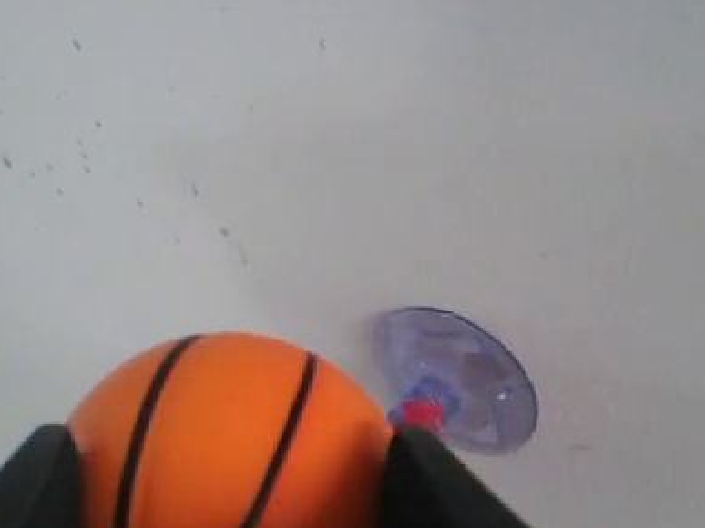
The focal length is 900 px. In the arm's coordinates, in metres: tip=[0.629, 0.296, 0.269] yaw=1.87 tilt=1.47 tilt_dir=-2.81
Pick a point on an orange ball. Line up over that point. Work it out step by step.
Orange ball: pixel (221, 517)
Going straight down, the gripper lands at: (232, 491)
Gap right in the picture ≈ 0.000 m
Gap up in the picture ≈ -0.011 m
Picture right, in the arm's axes = (cos(yaw), sin(yaw)) = (cos(1.87), sin(1.87)) = (-0.295, 0.956)
Picture up, in the arm's axes = (-sin(yaw), cos(yaw)) = (-0.956, -0.295)
Move = gap right × picture right + gap up × picture up = 0.000 × (-0.295, 0.956) + (-0.011) × (-0.956, -0.295) = (0.011, 0.003) m
New position = tip + move = (0.629, 0.296) + (0.011, 0.003) = (0.640, 0.299) m
Length of the move = √(0.011² + 0.003²) = 0.011 m
Lined up before moving (within 0.02 m)? 0.011 < 0.02, so yes
